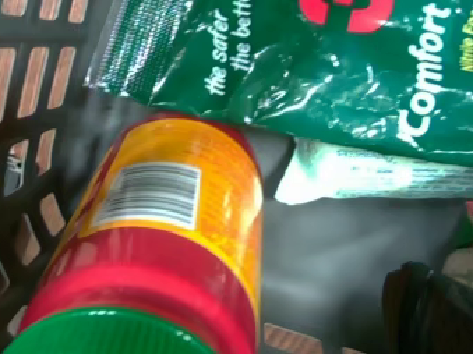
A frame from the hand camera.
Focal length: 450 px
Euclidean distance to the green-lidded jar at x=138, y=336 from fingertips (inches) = 1.0
